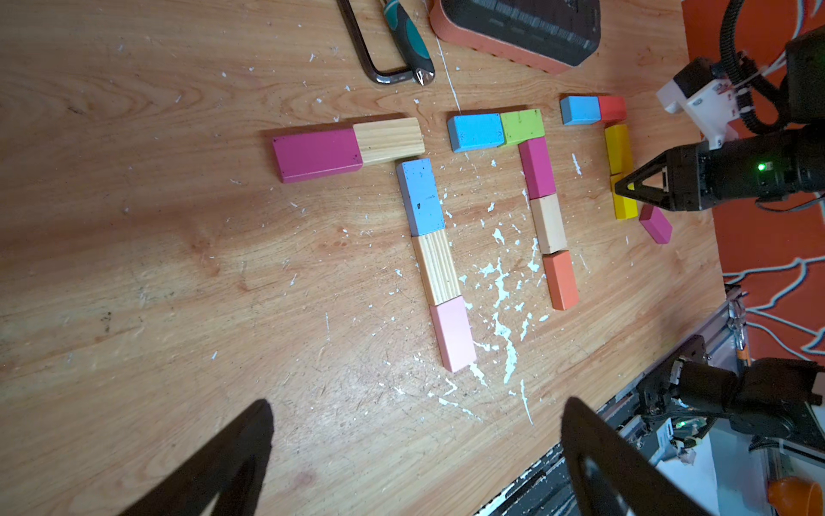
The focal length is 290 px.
* **the magenta block at pixel x=313, y=155 left-right offset:** left 0.075 m
* **fingertips nearer the blue block at pixel x=419, y=192 or the yellow block at pixel x=617, y=136:** the blue block
* **gripper advance to level with the magenta block at pixel x=313, y=155:** 0.156 m
